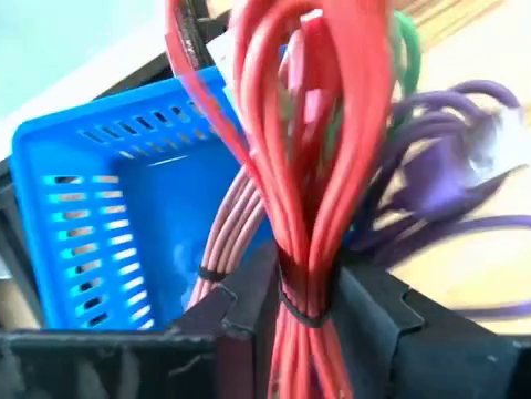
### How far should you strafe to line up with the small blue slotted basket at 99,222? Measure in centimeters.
left by 8.8

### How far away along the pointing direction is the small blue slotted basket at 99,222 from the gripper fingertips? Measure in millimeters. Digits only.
51

